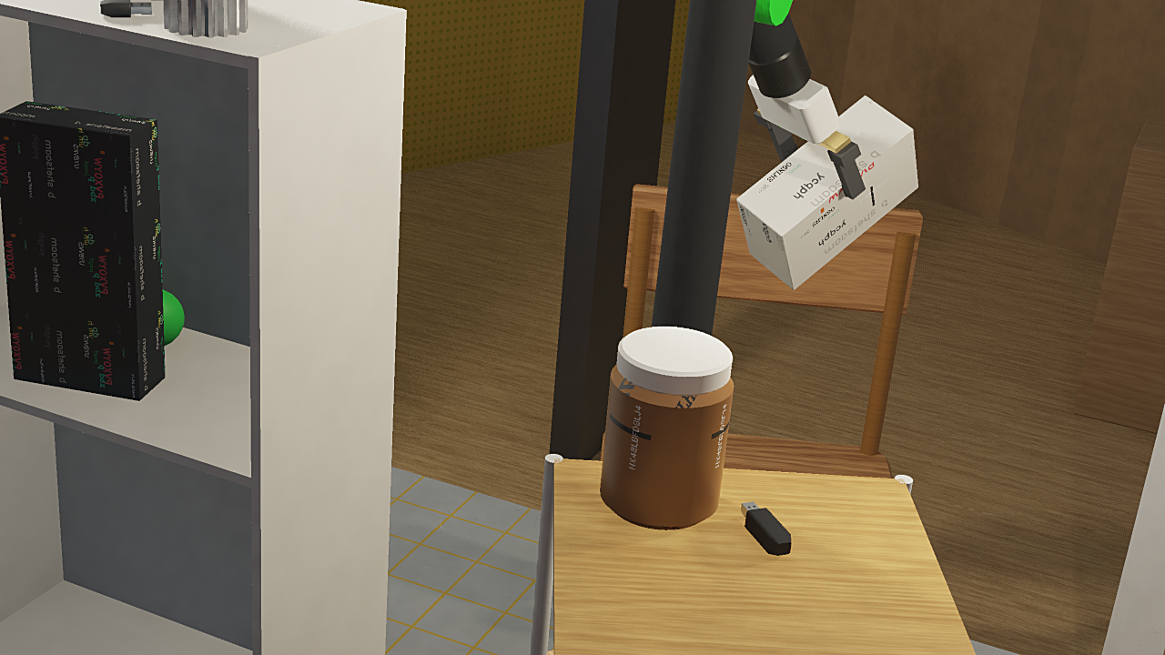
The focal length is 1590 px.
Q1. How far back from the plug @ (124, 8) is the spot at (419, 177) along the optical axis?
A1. ~13.0ft

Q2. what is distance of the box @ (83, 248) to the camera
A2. ~3.4ft

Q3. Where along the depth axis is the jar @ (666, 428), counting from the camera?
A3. ~2.9ft

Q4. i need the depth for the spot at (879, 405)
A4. ~7.9ft

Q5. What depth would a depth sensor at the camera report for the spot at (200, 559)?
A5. ~4.1ft

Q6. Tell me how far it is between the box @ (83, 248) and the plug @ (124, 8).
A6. ~0.6ft

